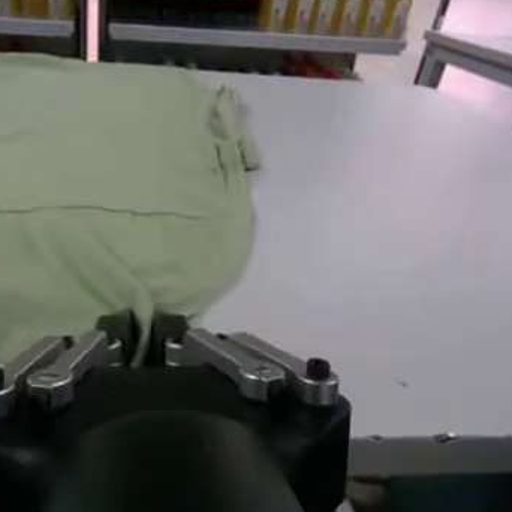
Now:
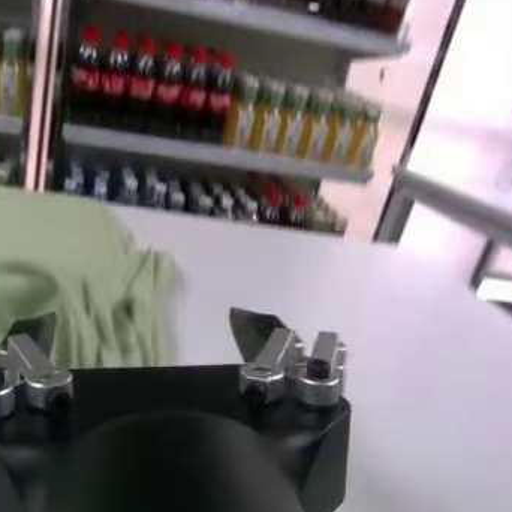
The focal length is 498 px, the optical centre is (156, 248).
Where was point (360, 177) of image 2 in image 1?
[393, 49]
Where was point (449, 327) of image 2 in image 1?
[444, 128]
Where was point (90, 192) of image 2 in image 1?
hidden
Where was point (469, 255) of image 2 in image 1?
[510, 124]
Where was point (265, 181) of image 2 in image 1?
[300, 63]
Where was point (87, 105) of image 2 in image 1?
[129, 1]
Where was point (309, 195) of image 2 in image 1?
[343, 73]
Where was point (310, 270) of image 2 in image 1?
[339, 102]
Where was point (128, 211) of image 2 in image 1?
[193, 73]
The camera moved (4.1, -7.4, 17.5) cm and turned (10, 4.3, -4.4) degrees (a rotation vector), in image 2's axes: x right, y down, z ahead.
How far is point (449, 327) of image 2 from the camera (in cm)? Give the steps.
In image 1: (444, 128)
Lens distortion: small
Without the rotation = (444, 128) rotated by (-10, -4.3, 4.4) degrees = (395, 239)
Shift in y = 239 − 327 = -88 px
Pixels from centre = 239 − 248 = -9 px
Depth = (focal length × move down − pixels from centre × move ahead) / shift = (498 × (-7.4) − (-9) × 17.5) / (-88) = (-3685.2 − (-157.5)) / (-88) = -3527.7 / (-88) = 40.1 cm
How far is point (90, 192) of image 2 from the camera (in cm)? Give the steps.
In image 1: hidden, so can't triangulate
Estimated depth ≈ 141.5 cm
